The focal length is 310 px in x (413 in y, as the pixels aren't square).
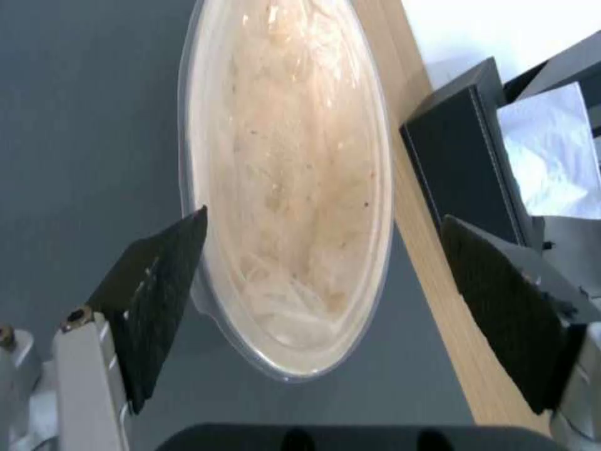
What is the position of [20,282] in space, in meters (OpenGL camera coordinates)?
(-0.126, -0.019, -0.137)

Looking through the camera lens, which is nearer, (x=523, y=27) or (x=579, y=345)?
(x=579, y=345)

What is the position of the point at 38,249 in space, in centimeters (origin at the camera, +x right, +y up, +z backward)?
(-12.3, -0.8, -14.3)

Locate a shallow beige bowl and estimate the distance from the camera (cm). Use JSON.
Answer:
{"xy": [288, 188], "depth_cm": 21.2}

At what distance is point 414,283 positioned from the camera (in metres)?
0.346

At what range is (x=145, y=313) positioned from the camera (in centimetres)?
8.5

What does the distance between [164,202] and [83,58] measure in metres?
0.073

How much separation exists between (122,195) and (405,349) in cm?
27.5

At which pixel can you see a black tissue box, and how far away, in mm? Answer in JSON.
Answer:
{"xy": [462, 164], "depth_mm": 358}

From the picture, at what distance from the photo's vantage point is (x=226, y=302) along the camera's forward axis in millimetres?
127

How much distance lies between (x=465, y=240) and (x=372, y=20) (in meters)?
0.366

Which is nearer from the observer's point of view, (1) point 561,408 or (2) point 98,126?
(1) point 561,408

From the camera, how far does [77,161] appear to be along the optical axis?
15.9cm

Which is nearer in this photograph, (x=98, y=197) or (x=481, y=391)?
(x=98, y=197)

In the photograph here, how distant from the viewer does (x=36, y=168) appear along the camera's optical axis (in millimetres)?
148

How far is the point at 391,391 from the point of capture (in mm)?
286

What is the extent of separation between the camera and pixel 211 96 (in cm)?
14.4

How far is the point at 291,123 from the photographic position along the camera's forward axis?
22.2 centimetres

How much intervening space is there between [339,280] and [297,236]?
0.118ft
